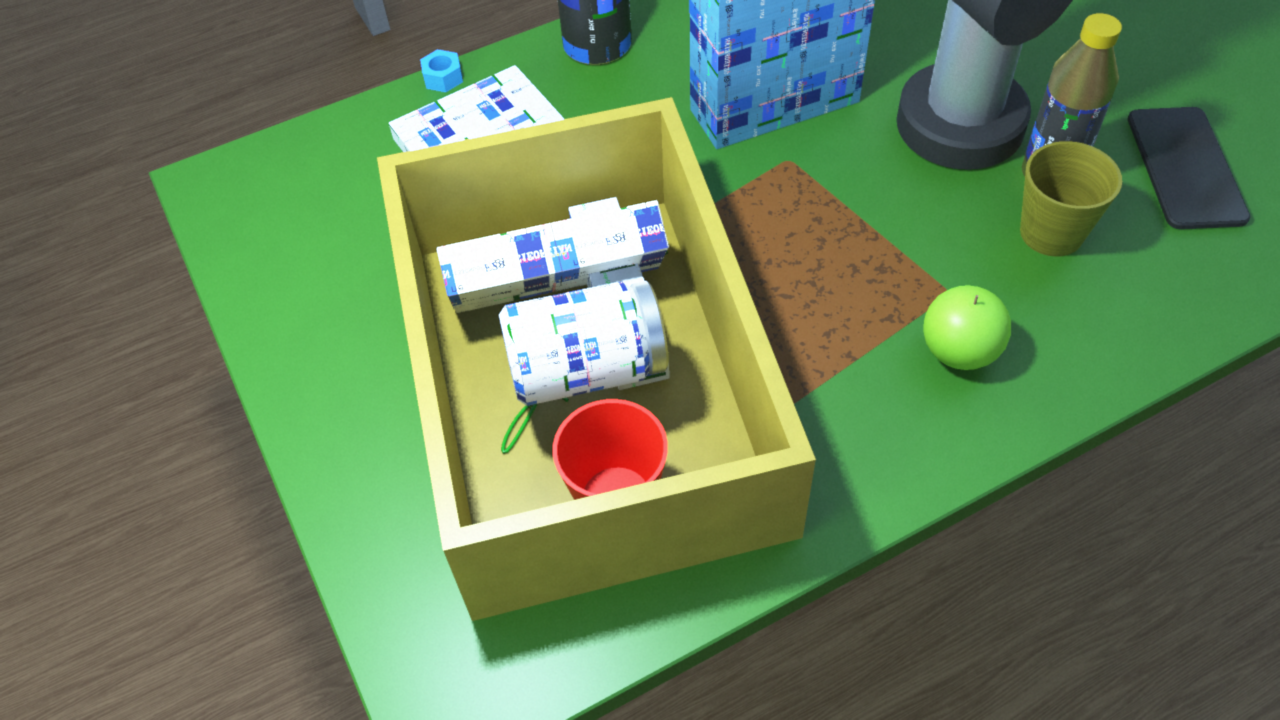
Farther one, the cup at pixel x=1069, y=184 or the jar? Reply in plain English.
My answer is the cup.
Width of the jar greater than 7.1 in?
no
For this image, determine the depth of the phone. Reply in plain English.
Roughly 42.8 in.
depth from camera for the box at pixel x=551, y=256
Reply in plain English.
About 37.6 in from the camera.
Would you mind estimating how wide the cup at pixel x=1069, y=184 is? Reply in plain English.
roughly 3.2 in
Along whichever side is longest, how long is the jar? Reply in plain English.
Roughly 4.7 in at its longest.
